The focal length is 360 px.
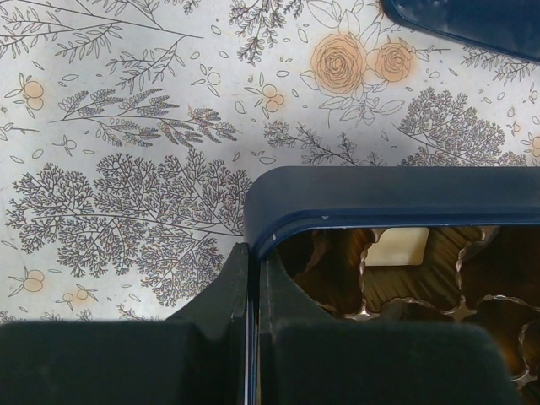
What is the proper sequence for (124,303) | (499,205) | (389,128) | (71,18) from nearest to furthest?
(499,205) → (71,18) → (124,303) → (389,128)

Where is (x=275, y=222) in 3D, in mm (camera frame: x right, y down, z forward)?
(2, 7, 121)

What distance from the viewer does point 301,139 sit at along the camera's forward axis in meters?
0.25

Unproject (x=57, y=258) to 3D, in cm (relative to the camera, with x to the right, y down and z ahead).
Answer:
(-13.5, 3.6, 22.6)

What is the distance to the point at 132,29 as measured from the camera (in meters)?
0.21

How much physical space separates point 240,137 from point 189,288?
0.356ft

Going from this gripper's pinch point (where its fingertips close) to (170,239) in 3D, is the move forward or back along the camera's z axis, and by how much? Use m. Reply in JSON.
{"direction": "forward", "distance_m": 0.091}

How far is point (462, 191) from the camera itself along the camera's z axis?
0.468ft

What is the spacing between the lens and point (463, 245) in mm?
160

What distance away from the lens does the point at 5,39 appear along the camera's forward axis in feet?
0.66

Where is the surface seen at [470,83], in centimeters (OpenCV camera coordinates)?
(14.7, -8.8, 26.9)

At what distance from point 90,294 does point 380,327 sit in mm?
243

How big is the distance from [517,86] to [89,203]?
12.59 inches

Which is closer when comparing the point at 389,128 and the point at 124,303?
the point at 124,303

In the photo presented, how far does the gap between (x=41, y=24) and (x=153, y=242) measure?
143 mm

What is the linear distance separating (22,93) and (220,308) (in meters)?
0.20

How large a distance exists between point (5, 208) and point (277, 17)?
0.677 feet

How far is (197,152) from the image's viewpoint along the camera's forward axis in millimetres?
234

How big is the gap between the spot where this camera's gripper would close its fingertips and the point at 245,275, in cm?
4.3

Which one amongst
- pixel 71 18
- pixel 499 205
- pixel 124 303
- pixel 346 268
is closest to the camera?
pixel 499 205

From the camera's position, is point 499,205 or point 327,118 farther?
point 327,118

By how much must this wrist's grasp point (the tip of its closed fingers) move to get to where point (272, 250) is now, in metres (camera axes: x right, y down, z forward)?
(0.007, -0.005, -0.028)

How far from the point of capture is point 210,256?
0.812 feet

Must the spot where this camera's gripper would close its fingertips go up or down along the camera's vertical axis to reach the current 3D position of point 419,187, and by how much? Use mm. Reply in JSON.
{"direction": "up", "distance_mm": 26}

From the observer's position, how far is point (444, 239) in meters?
0.17

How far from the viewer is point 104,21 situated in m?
0.21

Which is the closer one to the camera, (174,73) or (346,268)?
(346,268)
